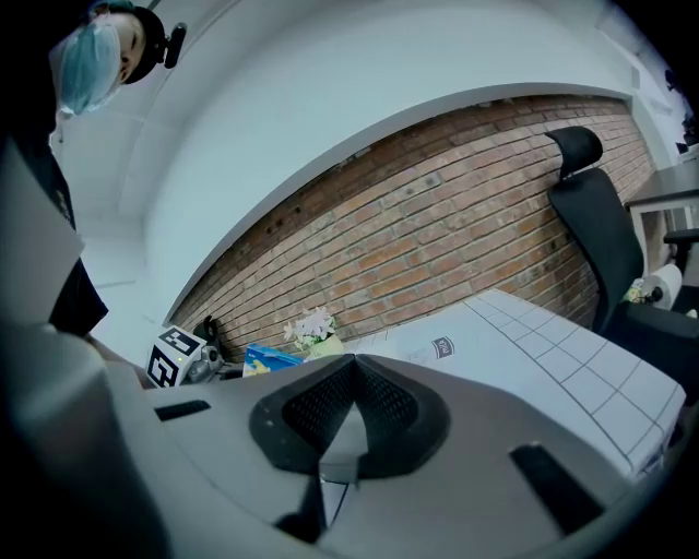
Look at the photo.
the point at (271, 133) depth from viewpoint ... 56.3 cm
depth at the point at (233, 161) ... 65.2 cm
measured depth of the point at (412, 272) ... 58.9 cm
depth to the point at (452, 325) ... 42.8 cm
